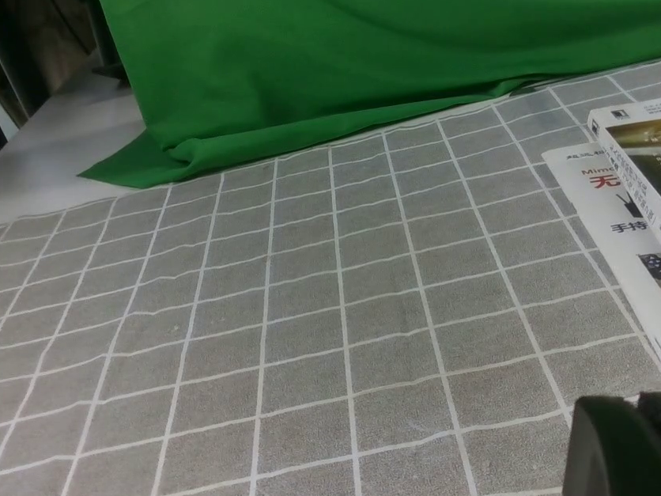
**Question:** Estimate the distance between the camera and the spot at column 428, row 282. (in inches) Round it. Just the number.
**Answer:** 16

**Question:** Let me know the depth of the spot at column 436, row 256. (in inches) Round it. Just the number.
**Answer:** 16

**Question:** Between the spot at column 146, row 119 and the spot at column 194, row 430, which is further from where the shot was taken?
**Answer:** spot at column 146, row 119

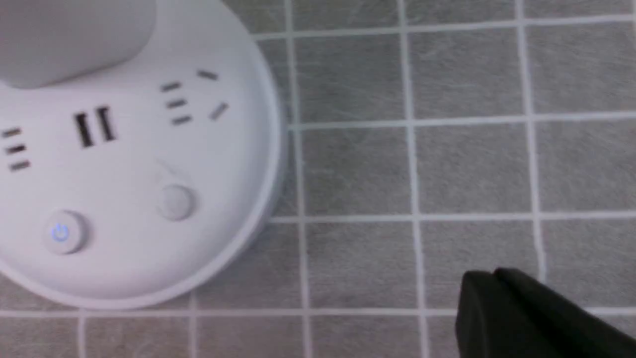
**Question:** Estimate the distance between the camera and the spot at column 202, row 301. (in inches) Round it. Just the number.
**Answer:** 8

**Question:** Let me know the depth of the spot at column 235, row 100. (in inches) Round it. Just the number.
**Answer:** 7

